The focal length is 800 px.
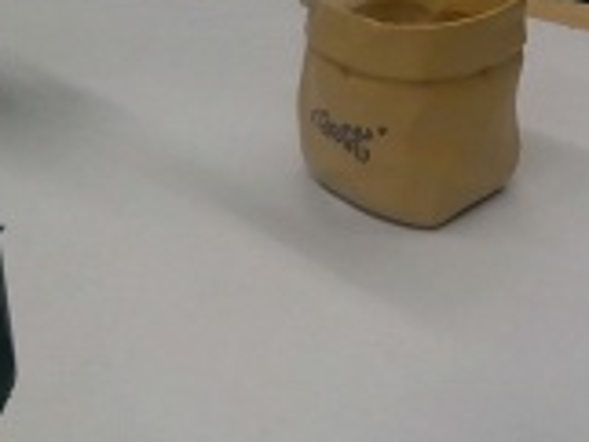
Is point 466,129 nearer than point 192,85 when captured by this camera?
Yes

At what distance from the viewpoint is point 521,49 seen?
0.27m

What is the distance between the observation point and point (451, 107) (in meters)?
0.26

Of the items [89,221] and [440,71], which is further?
[89,221]

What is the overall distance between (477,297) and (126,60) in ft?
0.90

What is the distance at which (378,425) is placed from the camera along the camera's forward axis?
0.21m

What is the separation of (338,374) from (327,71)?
0.11 metres

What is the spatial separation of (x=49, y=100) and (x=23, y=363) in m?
0.20

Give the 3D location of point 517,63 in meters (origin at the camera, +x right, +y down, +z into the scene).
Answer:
(0.077, -0.054, 0.270)

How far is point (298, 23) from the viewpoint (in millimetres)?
485

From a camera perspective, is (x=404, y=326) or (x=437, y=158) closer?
(x=404, y=326)

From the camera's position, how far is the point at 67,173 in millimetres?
340

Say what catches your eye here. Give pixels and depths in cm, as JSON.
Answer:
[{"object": "pot", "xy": [411, 85], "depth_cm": 25.5}]

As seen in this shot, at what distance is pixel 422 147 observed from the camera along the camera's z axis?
0.27m

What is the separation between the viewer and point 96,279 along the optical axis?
27.5cm

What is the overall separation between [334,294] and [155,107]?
17.5 cm

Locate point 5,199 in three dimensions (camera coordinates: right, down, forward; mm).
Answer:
(-116, -9, 325)

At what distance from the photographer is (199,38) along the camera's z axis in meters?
0.47
